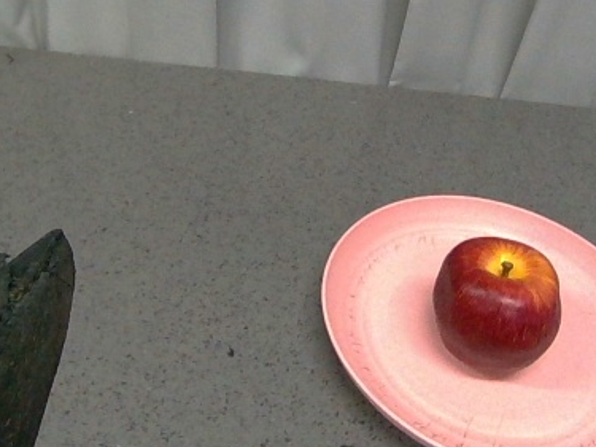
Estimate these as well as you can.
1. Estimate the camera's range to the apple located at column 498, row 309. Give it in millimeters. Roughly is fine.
365
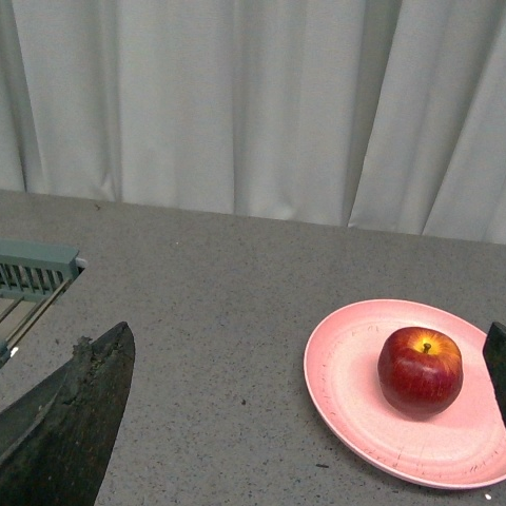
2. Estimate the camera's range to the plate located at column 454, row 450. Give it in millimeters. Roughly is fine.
379
